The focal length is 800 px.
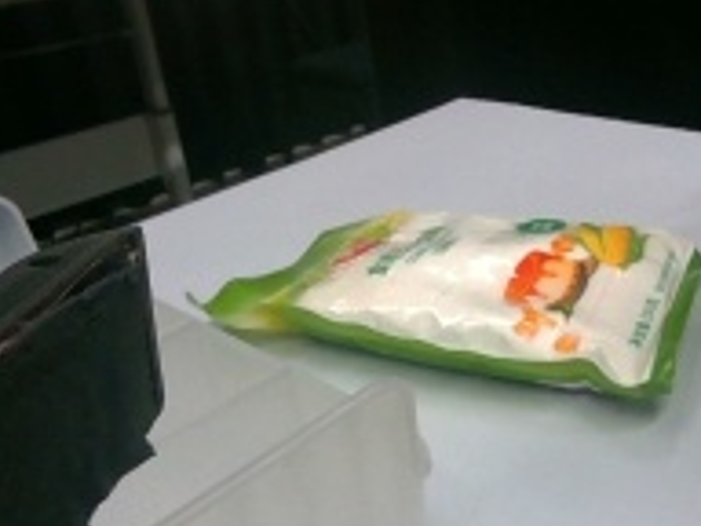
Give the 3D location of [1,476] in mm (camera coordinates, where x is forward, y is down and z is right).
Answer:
(67, 17, -27)

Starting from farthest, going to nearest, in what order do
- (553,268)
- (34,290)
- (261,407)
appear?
(553,268)
(261,407)
(34,290)

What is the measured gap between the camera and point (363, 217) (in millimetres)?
520

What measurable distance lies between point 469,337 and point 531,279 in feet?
0.16

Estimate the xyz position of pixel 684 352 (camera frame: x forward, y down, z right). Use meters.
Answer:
(0.327, 0.039, 0.144)

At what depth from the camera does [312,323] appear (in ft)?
1.19

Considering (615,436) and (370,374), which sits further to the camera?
(370,374)

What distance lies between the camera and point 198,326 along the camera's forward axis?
11.72 inches

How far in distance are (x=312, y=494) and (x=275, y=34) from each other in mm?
2200

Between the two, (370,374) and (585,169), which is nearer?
(370,374)

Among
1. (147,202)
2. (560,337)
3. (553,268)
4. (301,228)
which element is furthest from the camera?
(147,202)

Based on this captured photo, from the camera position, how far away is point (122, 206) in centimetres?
216.3

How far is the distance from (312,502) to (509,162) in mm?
435

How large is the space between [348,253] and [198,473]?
153mm

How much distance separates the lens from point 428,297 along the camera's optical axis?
0.35 m

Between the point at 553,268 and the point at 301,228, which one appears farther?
the point at 301,228

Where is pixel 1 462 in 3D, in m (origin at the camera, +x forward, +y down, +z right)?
(0.067, 0.015, -0.027)

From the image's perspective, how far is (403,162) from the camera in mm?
607

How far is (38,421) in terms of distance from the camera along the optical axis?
0.07 metres

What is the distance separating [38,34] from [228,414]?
1794 millimetres

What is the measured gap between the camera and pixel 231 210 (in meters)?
0.57

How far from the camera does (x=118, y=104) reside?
2.00 m

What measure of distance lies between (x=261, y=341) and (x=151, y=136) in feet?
5.32
